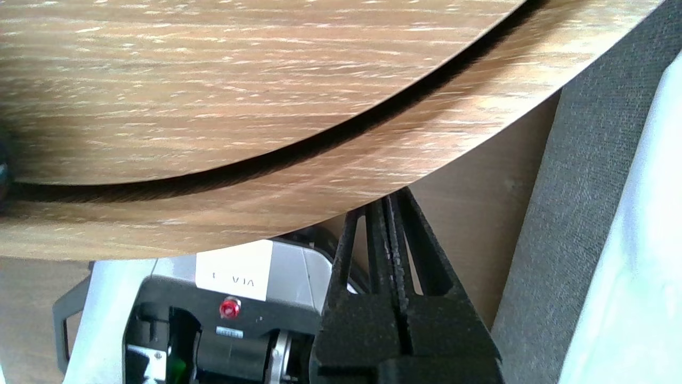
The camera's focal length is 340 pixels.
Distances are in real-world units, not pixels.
<question>How far apart, point to point, are the spot at (607, 262) and the spot at (640, 269)? Answer in a sentence.</question>
<answer>I'd say 4.8 centimetres.</answer>
<question>Give the 3D distance separating the spot at (655, 306) and the spot at (163, 362). Tell me briefly.</question>
<answer>About 67.7 centimetres.</answer>
<question>Estimate the depth separation of the spot at (243, 365) relative to the spot at (640, 269). Tell me briefly.</question>
<answer>Something like 24.7 centimetres.</answer>
<question>Of the spot at (655, 258) and the spot at (607, 262), which lies nearer to the camera? Tell me briefly.</question>
<answer>The spot at (655, 258), I think.</answer>
<question>Measured from the camera, is the spot at (655, 306) farther than the spot at (163, 362)?</question>
<answer>No.</answer>
<question>Report the point-to-point distance between the spot at (655, 258) and the spot at (132, 316). Tell me briefly.</question>
<answer>~70.7 centimetres</answer>
